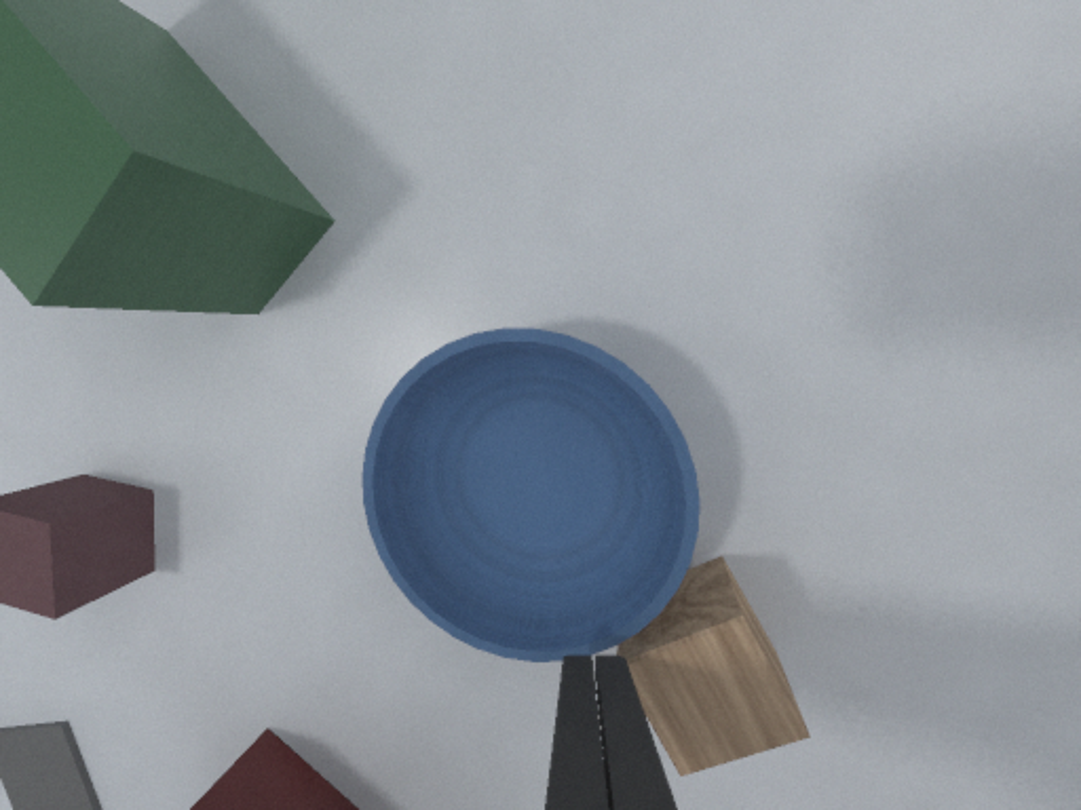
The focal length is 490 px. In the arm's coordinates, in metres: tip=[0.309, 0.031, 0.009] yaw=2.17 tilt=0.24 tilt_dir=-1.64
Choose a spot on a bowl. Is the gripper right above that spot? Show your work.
Bowl: at (530, 494)
Where the gripper would land: (596, 642)
Gap right in the image: about -0.022 m
Gap up in the image: about 0.028 m
Image right, in the arm's axes = (cos(yaw), sin(yaw)) = (cos(2.17), sin(2.17)) = (-0.564, 0.826)
Image up, in the arm's axes = (-sin(yaw), cos(yaw)) = (-0.826, -0.564)
Move = gap right * image right + gap up * image up = -0.022 * (-0.564, 0.826) + 0.028 * (-0.826, -0.564) = (-0.011, -0.034) m
Target = tip + move = (0.309, 0.031) + (-0.011, -0.034) = (0.298, -0.003) m
Length of the move = sqrt((-0.011)^2 + (-0.034)^2) = 0.036 m
Lined up (within 0.02 m)? 0.036 >= 0.02, so no
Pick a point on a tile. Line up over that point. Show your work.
Tile: at (45, 768)
Where the gripper would land: (596, 642)
Gap right in the image: about -0.229 m
Gap up in the image: about -0.107 m
Image right, in the arm's axes = (cos(yaw), sin(yaw)) = (cos(2.17), sin(2.17)) = (-0.564, 0.826)
Image up, in the arm's axes = (-sin(yaw), cos(yaw)) = (-0.826, -0.564)
Move = gap right * image right + gap up * image up = -0.229 * (-0.564, 0.826) + (-0.107) * (-0.826, -0.564) = (0.218, -0.129) m
Target = tip + move = (0.309, 0.031) + (0.218, -0.129) = (0.527, -0.098) m
Length of the move = sqrt(0.218^2 + (-0.129)^2) = 0.253 m
Lined up already (within 0.02 m)? 0.253 >= 0.02, so no
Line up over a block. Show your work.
Block: at (136, 171)
Where the gripper would land: (596, 642)
Gap right in the image: about -0.084 m
Gap up in the image: about 0.104 m
Image right, in the arm's axes = (cos(yaw), sin(yaw)) = (cos(2.17), sin(2.17)) = (-0.564, 0.826)
Image up, in the arm's axes = (-sin(yaw), cos(yaw)) = (-0.826, -0.564)
Move = gap right * image right + gap up * image up = -0.084 * (-0.564, 0.826) + 0.104 * (-0.826, -0.564) = (-0.039, -0.128) m
Target = tip + move = (0.309, 0.031) + (-0.039, -0.128) = (0.270, -0.097) m
Length of the move = sqrt((-0.039)^2 + (-0.128)^2) = 0.134 m
Lined up already (within 0.02 m)? 0.134 >= 0.02, so no
